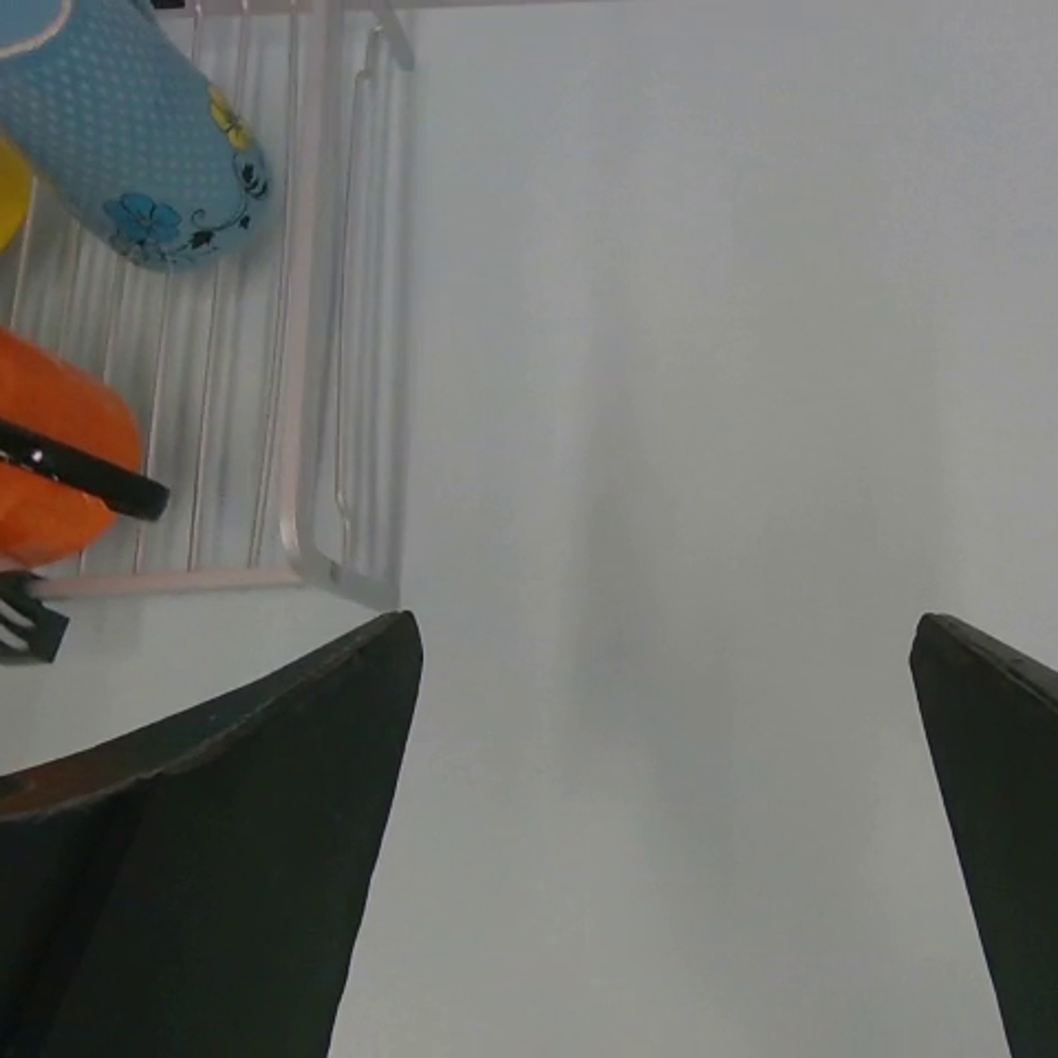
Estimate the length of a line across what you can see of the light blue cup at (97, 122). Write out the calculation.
Real size ~ 7.0 cm
Opposite edges: (40, 171), (182, 53)
Apparent size = sqrt((182 - 40)**2 + (171 - 53)**2) = 185 px
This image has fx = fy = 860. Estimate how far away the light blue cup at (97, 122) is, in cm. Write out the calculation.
Depth = focal length * real size / apparent size = 860 * 7.0 / 185 = 32.5 cm
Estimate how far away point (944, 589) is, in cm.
36.9
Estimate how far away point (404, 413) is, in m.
0.403
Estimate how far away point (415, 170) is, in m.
0.439
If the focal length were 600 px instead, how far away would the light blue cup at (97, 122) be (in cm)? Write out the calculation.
Depth = focal length * real size / apparent size = 600 * 7.0 / 185 = 22.7 cm
